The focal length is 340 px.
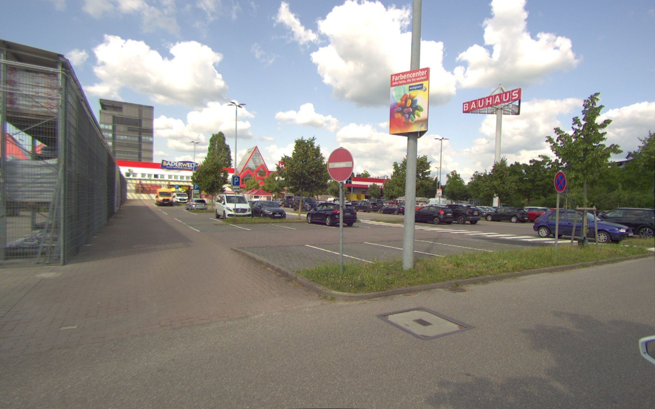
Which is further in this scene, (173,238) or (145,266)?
(173,238)

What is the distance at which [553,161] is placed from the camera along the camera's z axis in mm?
11238

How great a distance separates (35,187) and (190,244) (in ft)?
13.0

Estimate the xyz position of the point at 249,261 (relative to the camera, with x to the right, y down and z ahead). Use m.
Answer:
(-1.91, 1.25, 7.96)

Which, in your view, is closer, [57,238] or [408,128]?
[408,128]

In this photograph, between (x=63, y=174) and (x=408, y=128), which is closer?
(x=408, y=128)

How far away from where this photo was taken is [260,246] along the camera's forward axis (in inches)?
422

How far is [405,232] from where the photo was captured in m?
6.97

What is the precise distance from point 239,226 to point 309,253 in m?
9.23

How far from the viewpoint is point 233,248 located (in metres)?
9.98

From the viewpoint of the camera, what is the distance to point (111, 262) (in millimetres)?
7452

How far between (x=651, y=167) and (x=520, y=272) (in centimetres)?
1394

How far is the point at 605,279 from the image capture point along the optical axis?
270 inches

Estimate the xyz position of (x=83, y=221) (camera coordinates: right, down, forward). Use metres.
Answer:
(-7.98, 0.45, 10.86)

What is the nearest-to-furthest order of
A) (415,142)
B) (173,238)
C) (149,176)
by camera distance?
(415,142)
(173,238)
(149,176)

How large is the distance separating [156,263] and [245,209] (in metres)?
16.8

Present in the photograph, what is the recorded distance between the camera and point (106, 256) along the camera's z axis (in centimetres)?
822

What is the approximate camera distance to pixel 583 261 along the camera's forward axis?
29.0 feet

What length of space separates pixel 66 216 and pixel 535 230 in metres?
19.3

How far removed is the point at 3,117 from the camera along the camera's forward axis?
8.07 metres

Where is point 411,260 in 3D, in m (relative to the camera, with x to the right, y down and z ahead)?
(1.79, 1.13, 7.38)

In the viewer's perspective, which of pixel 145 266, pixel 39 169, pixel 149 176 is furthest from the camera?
pixel 149 176

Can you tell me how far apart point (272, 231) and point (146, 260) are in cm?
798
